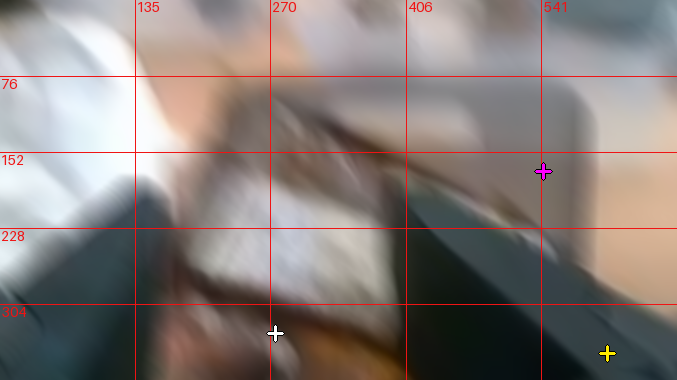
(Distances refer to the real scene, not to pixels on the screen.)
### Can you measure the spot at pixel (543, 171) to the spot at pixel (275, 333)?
roughly 10.9 cm

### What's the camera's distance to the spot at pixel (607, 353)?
roughly 7.0 cm

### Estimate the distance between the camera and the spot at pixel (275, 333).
roughly 26.5 cm

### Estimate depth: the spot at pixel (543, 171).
roughly 29.9 cm

